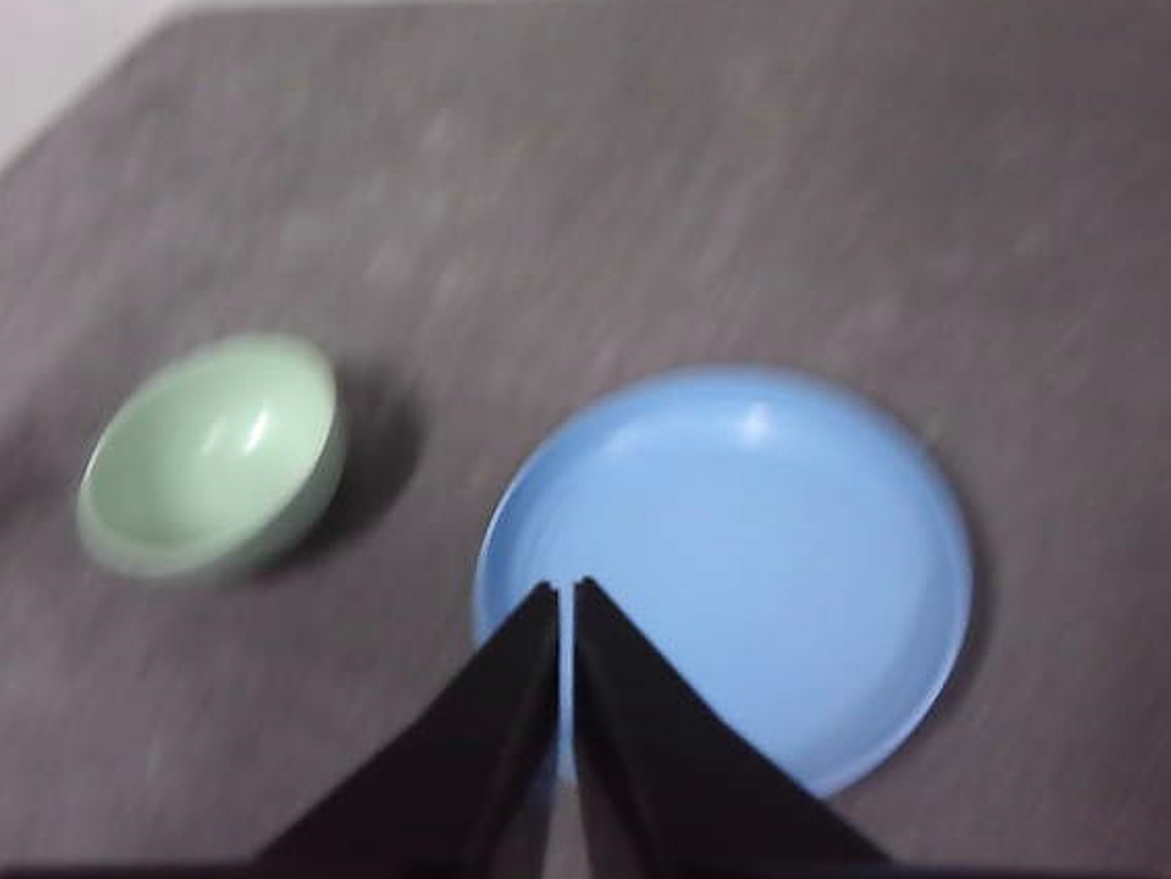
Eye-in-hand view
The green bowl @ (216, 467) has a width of 0.133 meters.
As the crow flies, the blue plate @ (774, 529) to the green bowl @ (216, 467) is 0.304 meters.
